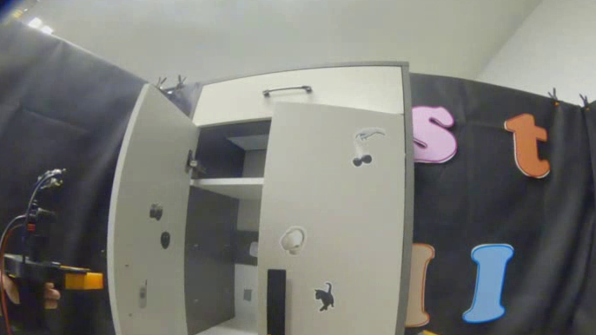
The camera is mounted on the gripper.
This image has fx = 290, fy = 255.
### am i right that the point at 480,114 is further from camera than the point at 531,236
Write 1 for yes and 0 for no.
1

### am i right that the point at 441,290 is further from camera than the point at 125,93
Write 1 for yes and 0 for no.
0

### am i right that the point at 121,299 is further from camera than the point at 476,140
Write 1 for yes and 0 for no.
0

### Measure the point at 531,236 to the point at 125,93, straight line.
159.6 cm

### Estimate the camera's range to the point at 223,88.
69.5 cm

